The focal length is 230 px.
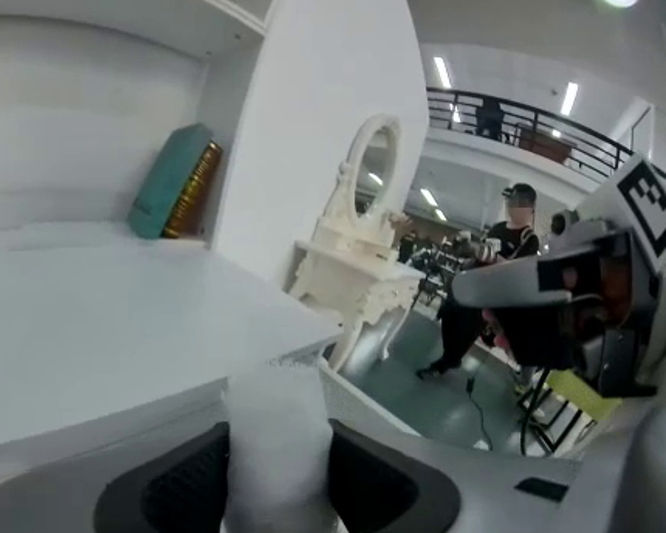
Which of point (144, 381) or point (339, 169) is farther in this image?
point (339, 169)

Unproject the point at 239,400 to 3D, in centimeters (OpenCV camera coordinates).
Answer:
(-3.5, 5.2, 7.6)

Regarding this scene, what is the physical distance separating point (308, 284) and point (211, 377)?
3.110ft

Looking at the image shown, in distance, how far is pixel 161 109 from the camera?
46.4cm

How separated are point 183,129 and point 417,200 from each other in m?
4.908

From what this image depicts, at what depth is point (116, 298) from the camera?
0.192m

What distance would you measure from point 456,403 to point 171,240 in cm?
247.9

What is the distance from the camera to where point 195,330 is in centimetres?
20.2

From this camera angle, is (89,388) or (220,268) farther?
(220,268)

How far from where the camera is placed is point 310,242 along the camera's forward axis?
3.886 feet

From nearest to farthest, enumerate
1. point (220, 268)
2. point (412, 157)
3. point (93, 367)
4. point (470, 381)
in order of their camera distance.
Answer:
1. point (93, 367)
2. point (220, 268)
3. point (412, 157)
4. point (470, 381)

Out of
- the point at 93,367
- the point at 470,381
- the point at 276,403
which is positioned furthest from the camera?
the point at 470,381

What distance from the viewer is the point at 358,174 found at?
1.350 meters

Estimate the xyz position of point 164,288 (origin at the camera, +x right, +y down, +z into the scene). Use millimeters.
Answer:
(-215, 23, 252)

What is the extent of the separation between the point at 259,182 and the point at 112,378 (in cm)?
82.7

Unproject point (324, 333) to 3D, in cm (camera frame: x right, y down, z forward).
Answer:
(-0.9, 8.8, 29.9)

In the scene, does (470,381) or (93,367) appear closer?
(93,367)

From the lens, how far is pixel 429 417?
160.6 cm

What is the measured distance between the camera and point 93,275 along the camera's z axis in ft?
0.693

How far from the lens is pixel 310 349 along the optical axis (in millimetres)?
263

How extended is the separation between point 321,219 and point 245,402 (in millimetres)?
1181

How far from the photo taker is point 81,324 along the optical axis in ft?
0.435

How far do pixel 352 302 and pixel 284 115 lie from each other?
776 mm
